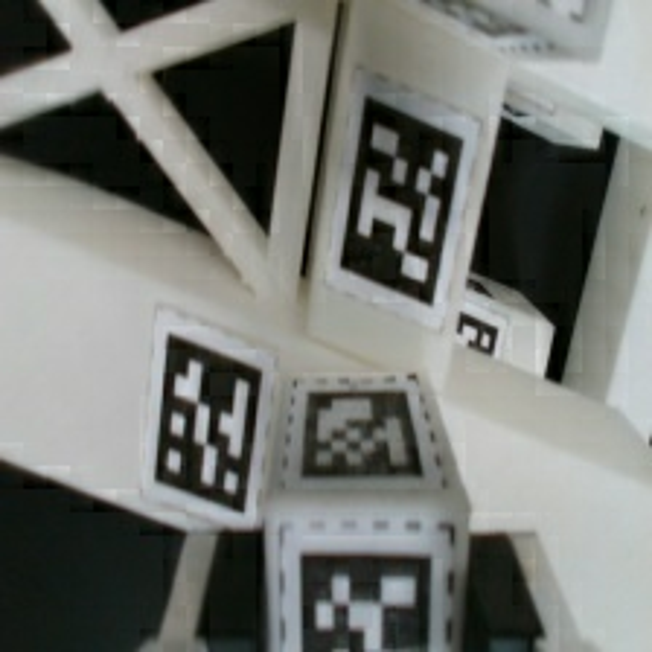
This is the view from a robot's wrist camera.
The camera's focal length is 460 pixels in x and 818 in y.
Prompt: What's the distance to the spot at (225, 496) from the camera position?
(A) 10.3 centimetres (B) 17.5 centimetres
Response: (A) 10.3 centimetres

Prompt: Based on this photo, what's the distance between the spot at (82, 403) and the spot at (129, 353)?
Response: 1.2 centimetres

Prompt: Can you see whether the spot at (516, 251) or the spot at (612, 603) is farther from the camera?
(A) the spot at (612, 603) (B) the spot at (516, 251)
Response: (B) the spot at (516, 251)

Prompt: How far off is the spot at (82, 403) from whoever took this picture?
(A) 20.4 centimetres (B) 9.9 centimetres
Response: (B) 9.9 centimetres

